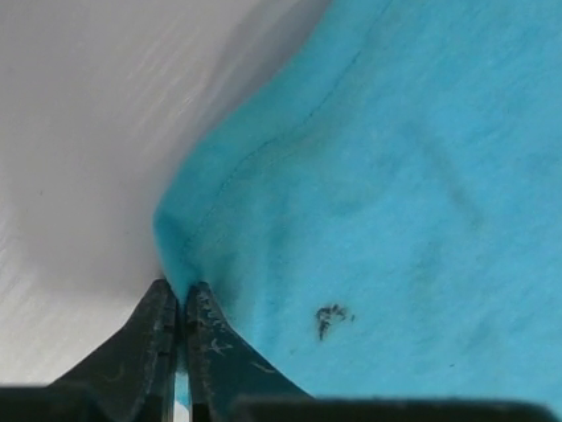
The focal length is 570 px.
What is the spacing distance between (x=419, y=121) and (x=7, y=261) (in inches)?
4.20

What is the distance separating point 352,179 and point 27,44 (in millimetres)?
82

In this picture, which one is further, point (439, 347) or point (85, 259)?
point (439, 347)

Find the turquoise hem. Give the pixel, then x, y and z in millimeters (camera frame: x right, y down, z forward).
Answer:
(206,226), at (-19, 4, 142)

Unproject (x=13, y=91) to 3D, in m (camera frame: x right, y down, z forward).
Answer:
(-0.058, -0.026, 0.116)

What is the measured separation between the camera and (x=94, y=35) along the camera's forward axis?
0.381 feet

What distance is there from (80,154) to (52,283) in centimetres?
3.6

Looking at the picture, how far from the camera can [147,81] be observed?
0.405 ft

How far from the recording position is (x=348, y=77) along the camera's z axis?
0.444ft

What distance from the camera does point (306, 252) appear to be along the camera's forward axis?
0.15 meters

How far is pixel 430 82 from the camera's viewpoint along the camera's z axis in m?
0.14

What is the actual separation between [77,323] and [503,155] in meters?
0.12

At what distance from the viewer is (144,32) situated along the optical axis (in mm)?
119

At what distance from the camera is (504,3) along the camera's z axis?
13.9cm

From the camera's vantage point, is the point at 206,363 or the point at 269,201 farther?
the point at 269,201

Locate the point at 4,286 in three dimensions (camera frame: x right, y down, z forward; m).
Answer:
(-0.069, 0.019, 0.133)

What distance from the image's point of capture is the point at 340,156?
0.14m

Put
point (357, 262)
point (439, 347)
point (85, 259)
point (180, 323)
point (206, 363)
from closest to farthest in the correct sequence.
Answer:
point (206, 363) → point (180, 323) → point (85, 259) → point (357, 262) → point (439, 347)
